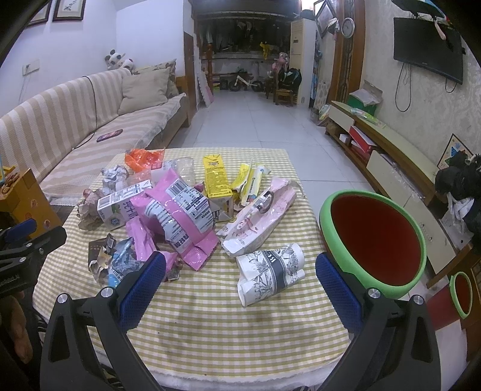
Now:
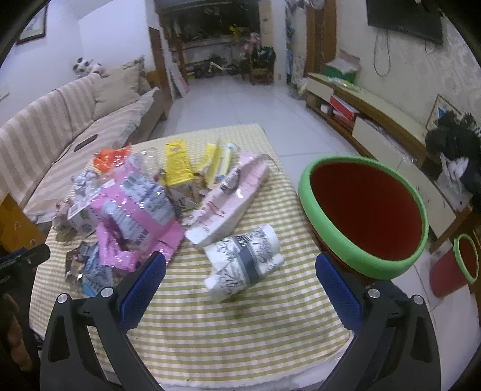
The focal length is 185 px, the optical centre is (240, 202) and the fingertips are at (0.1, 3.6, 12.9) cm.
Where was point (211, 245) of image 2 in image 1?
[244, 256]
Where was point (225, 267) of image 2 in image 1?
[260, 275]
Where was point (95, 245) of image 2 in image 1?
[127, 240]
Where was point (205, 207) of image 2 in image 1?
[243, 222]
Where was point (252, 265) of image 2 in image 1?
[281, 276]
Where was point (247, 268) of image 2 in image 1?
[277, 278]
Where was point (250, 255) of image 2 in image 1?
[281, 267]
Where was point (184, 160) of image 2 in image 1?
[223, 176]
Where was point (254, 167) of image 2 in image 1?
[284, 192]
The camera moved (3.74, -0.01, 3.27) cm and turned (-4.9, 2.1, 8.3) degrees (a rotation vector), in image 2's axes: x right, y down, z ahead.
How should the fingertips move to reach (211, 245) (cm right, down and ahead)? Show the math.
In image 1: (244, 256)
Lens distortion: small
Corrected for the turn = (244, 256) rotated by (4.9, -2.1, -8.3) degrees = (244, 239)
Parallax in x = 244 - 211 = 33 px
Pixels from centre = 244 - 240 = 4 px
Depth = (focal length * move right - pixels from centre * move ahead) / parallax = (185 * 3.74 - 4 * 3.27) / 33 = (691.9 - 13.08) / 33 = 678.82 / 33 = 20.6 cm
Right of the camera: about -3.3 cm
Down from the camera: about 5.0 cm
Offset = (right, down, depth) - fingertips = (-3.3, 5.0, 20.6) - (0.1, 3.6, 12.9) = (-3.4, 1.4, 7.7) cm
Would closing now pinch that exact spot? no
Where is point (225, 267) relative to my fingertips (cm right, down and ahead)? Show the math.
In image 1: (260, 275)
Lens distortion: small
Corrected for the turn = (260, 275) rotated by (4.9, -2.1, -8.3) degrees = (262, 254)
Parallax in x = 262 - 225 = 37 px
Pixels from centre = 262 - 240 = 22 px
Depth = (focal length * move right - pixels from centre * move ahead) / parallax = (185 * 3.74 - 22 * 3.27) / 37 = (691.9 - 71.94) / 37 = 619.96 / 37 = 16.8 cm
Right of the camera: about -1.4 cm
Down from the camera: about 6.2 cm
Offset = (right, down, depth) - fingertips = (-1.4, 6.2, 16.8) - (0.1, 3.6, 12.9) = (-1.5, 2.6, 3.9) cm
Would closing now pinch that exact spot? no
